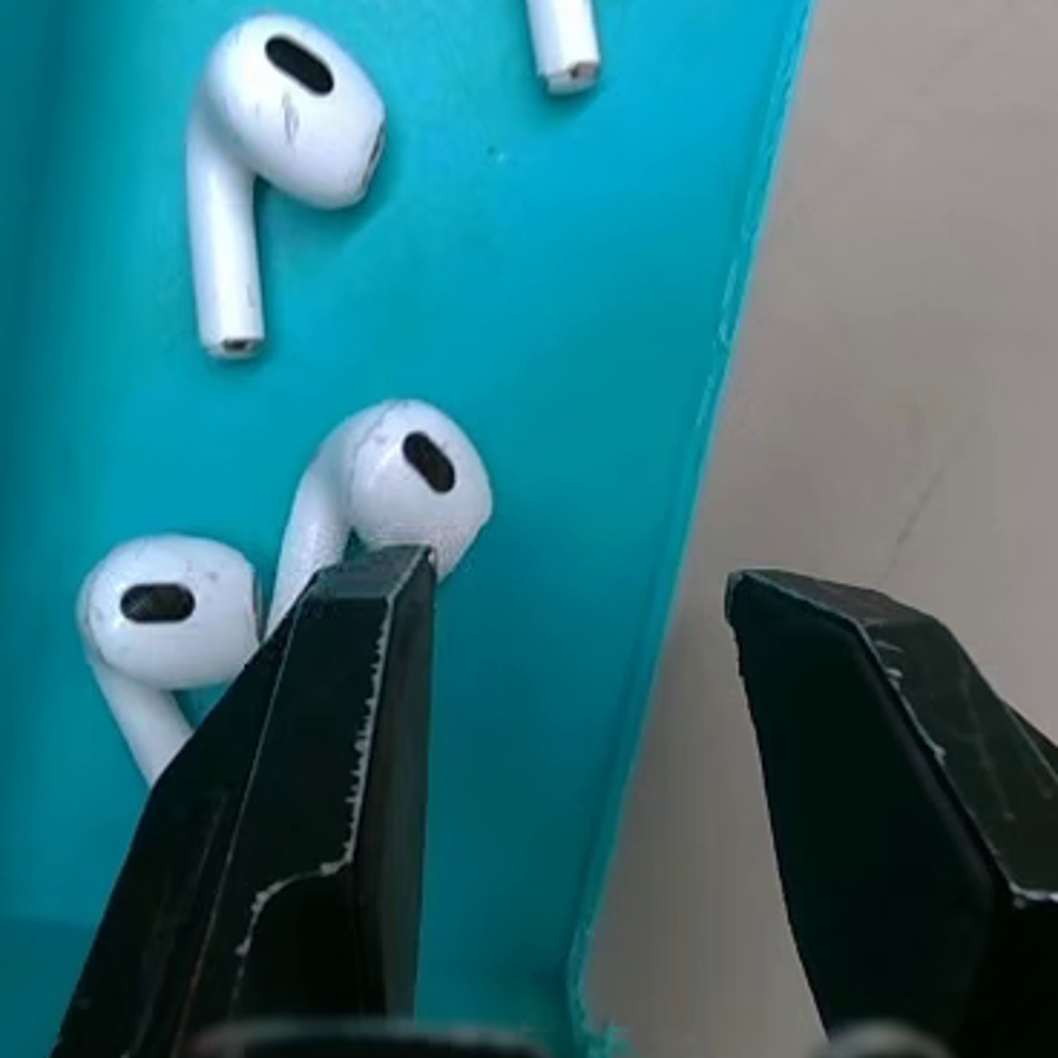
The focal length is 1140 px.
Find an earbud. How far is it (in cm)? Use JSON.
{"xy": [286, 110], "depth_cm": 10.3}
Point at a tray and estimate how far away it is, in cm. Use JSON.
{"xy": [541, 260], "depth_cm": 11.8}
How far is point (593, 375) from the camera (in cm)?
11.9
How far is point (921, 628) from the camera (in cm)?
7.9
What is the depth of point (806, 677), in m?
0.089
